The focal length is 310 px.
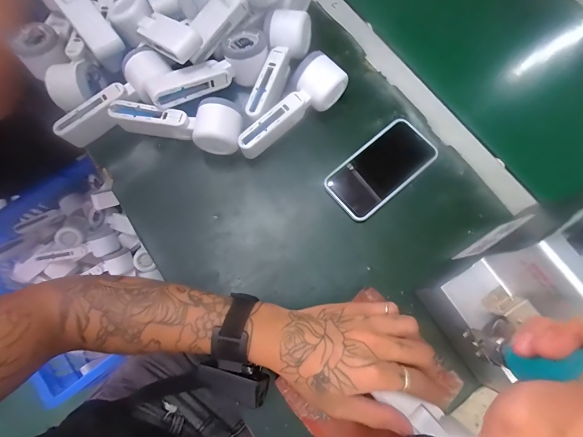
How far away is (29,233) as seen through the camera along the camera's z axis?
73.4 centimetres

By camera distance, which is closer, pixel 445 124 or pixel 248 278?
pixel 248 278

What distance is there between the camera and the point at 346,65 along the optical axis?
448 millimetres

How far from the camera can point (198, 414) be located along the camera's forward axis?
1.421ft

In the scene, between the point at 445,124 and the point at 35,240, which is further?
the point at 35,240

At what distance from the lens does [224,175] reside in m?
0.412

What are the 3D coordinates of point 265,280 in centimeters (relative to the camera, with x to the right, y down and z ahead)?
(-3.1, 7.5, 37.3)

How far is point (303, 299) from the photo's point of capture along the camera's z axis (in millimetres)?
375

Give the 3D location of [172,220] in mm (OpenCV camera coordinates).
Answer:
(-149, 2, 384)

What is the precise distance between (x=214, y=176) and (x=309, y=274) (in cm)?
17.8

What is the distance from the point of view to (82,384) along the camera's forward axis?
0.630m

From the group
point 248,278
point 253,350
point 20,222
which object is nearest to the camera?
point 253,350

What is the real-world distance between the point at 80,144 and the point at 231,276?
0.884 feet

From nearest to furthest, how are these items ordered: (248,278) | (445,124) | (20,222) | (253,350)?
(253,350) < (248,278) < (445,124) < (20,222)

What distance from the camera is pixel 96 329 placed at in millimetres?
291

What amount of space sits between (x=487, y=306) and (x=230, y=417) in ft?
1.293

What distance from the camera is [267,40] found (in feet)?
1.317

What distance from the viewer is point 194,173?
408 mm

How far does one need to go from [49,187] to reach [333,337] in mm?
785

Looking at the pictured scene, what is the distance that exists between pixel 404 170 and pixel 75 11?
1.484ft

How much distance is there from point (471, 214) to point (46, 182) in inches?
34.45

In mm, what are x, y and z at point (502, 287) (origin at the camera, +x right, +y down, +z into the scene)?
(197, 64, 292)

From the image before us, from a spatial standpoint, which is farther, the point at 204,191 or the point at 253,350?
the point at 204,191
